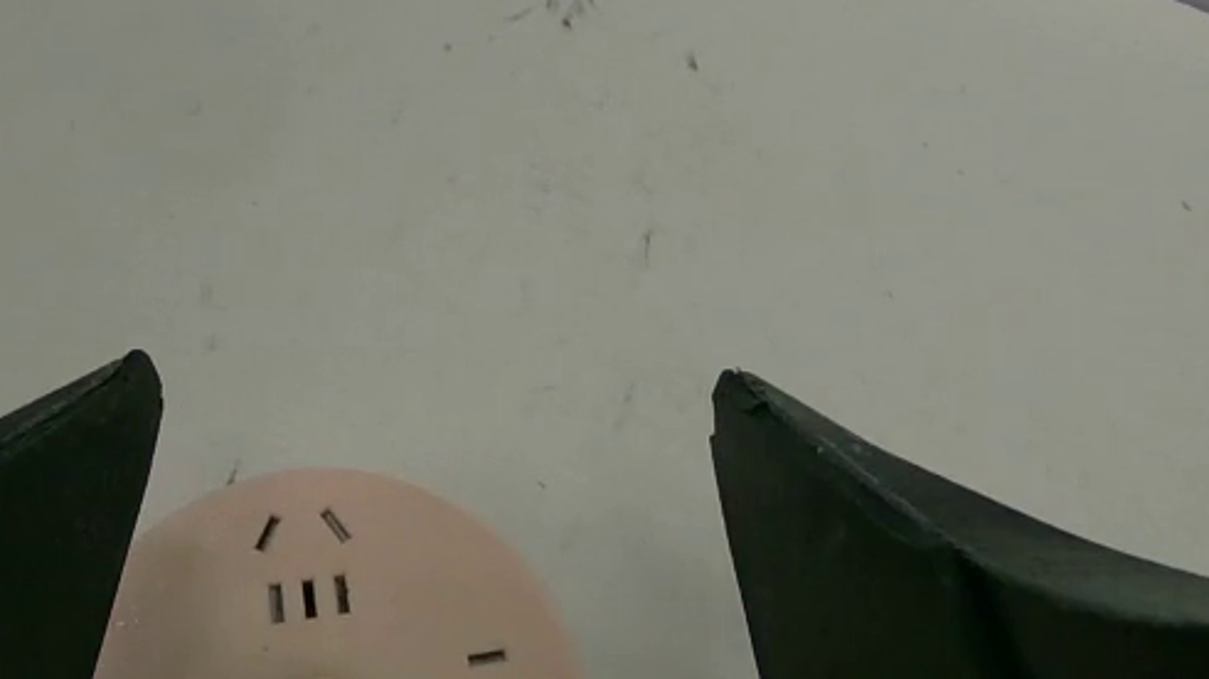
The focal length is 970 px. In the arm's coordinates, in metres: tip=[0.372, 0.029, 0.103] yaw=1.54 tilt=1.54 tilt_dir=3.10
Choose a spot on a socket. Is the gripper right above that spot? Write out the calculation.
Socket: pixel (316, 675)
Where the gripper would land: (378, 540)
Error right in the image ≈ -0.010 m
Error up in the image ≈ -0.026 m
Image right, in the arm's axes = (cos(yaw), sin(yaw)) = (cos(1.54), sin(1.54)) = (0.031, 1.000)
Image up, in the arm's axes = (-sin(yaw), cos(yaw)) = (-1.000, 0.031)
Move = error right · image right + error up · image up = -0.010 · (0.031, 1.000) + (-0.026) · (-1.000, 0.031) = (0.026, -0.011) m
New position = tip + move = (0.372, 0.029) + (0.026, -0.011) = (0.398, 0.018) m
Length of the move = √(0.026² + (-0.011)²) = 0.028 m
Lined up (within 0.02 m)? 0.028 ≥ 0.02, so no
